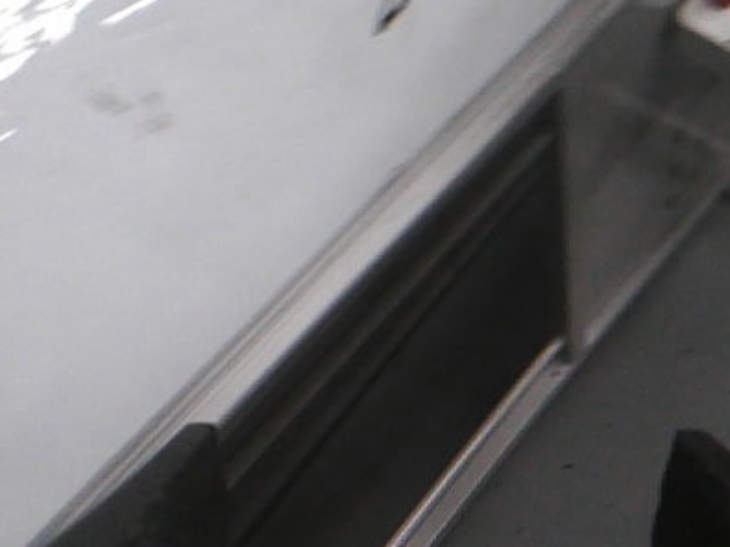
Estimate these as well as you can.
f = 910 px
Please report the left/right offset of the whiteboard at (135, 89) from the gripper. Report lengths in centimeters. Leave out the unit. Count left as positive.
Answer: 9.2
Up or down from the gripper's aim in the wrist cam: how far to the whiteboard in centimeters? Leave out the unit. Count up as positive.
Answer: 1.4
